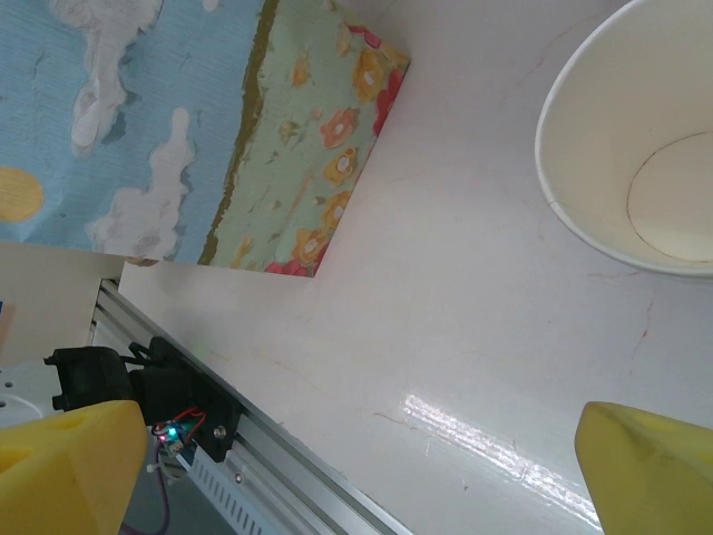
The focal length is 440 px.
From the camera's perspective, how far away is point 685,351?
23.1 centimetres

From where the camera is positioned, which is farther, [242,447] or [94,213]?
[242,447]

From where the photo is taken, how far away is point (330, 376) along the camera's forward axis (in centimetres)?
38.8

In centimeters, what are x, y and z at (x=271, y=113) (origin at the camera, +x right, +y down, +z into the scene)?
(-5.5, -10.3, 29.0)

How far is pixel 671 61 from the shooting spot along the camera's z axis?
0.496 feet

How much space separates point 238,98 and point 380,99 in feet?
0.429

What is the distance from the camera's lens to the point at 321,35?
11.47 inches

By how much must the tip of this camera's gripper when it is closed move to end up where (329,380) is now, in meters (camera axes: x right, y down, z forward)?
(-0.024, 0.067, 0.294)

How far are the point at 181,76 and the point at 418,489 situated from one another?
31.8 cm

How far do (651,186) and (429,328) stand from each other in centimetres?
17.1

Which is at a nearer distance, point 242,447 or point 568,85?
point 568,85

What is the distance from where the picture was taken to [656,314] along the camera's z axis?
0.241 meters

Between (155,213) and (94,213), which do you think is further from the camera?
(155,213)

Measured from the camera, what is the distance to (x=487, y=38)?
1.065ft

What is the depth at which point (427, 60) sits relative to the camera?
0.357 meters

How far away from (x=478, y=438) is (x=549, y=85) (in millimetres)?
244

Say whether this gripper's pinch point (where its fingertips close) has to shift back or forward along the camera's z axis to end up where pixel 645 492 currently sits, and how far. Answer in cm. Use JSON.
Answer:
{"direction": "back", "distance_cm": 2.1}

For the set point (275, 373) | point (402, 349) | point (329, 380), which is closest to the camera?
point (402, 349)

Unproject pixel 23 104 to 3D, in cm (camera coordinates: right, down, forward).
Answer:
(-15.9, -7.8, 20.8)

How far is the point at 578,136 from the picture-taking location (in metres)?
0.160

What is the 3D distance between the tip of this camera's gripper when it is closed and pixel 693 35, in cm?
15.9

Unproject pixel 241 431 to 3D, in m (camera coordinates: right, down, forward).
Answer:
(-0.119, 0.172, 0.458)

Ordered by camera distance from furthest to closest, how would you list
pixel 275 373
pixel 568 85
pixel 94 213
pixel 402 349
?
1. pixel 275 373
2. pixel 402 349
3. pixel 94 213
4. pixel 568 85

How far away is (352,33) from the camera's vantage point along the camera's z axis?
1.016 ft

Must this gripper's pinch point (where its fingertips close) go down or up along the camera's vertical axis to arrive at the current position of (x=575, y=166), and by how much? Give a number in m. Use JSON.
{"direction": "up", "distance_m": 0.072}

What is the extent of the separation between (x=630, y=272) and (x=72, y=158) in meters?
0.315

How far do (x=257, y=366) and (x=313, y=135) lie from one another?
24.6 centimetres
